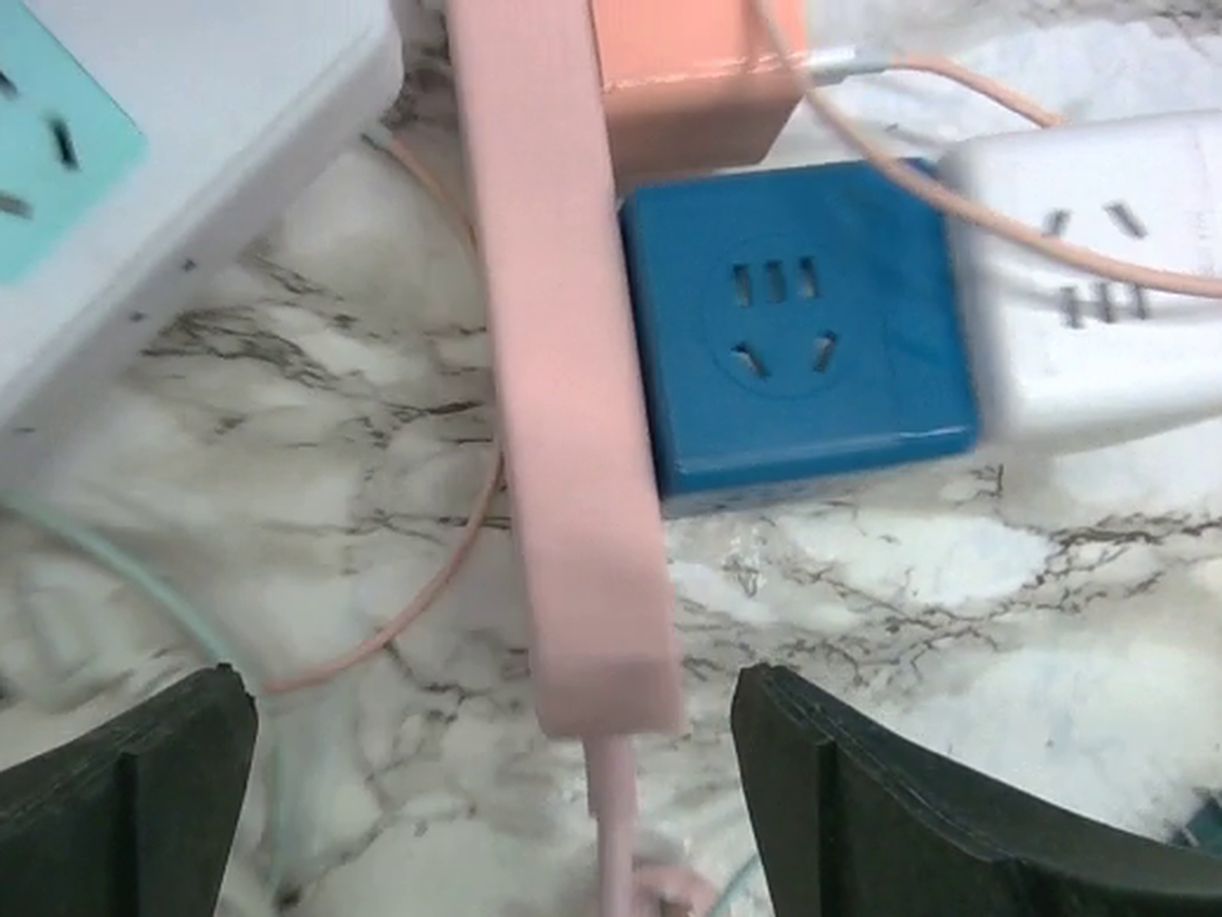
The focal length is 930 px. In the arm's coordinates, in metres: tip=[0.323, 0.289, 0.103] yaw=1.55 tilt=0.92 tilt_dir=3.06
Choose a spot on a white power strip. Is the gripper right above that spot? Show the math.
White power strip: pixel (10, 177)
Spot straight below the gripper: (482, 665)
Offset right in the image ≈ -0.077 m
Offset up in the image ≈ 0.083 m
Image right, in the arm's axes = (cos(yaw), sin(yaw)) = (cos(1.55), sin(1.55)) = (0.021, 1.000)
Image up, in the arm's axes = (-sin(yaw), cos(yaw)) = (-1.000, 0.021)
Move = offset right · image right + offset up · image up = -0.077 · (0.021, 1.000) + 0.083 · (-1.000, 0.021) = (-0.085, -0.075) m
Goal = tip + move = (0.323, 0.289) + (-0.085, -0.075) = (0.238, 0.214) m
Distance to move = √((-0.085)² + (-0.075)²) = 0.113 m
Lined up (within 0.02 m)? 0.113 ≥ 0.02, so no
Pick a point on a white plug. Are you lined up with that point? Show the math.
White plug: pixel (1084, 363)
Spot straight below the gripper: (482, 665)
Offset right in the image ≈ 0.106 m
Offset up in the image ≈ 0.056 m
Image right, in the arm's axes = (cos(yaw), sin(yaw)) = (cos(1.55), sin(1.55)) = (0.021, 1.000)
Image up, in the arm's axes = (-sin(yaw), cos(yaw)) = (-1.000, 0.021)
Move = offset right · image right + offset up · image up = 0.106 · (0.021, 1.000) + 0.056 · (-1.000, 0.021) = (-0.054, 0.107) m
Goal = tip + move = (0.323, 0.289) + (-0.054, 0.107) = (0.269, 0.396) m
Distance to move = √((-0.054)² + 0.107²) = 0.120 m
Lined up (within 0.02 m)? 0.120 ≥ 0.02, so no
